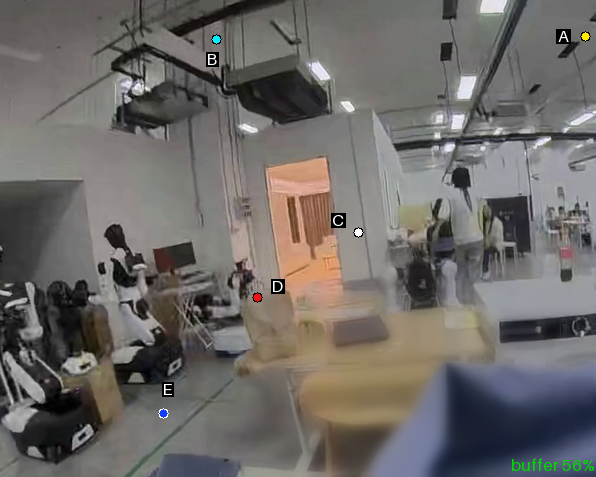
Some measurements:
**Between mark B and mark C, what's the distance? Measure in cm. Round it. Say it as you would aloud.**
Three hundred ninety-eight centimetres.

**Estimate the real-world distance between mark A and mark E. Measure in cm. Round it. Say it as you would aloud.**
Nine hundred eighty-nine centimetres.

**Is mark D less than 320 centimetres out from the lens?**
Yes.

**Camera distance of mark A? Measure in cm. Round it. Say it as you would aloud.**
Five hundred eighty-one centimetres.

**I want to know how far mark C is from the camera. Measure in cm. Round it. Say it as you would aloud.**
Six hundred eight centimetres.

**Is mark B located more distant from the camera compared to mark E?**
Yes.

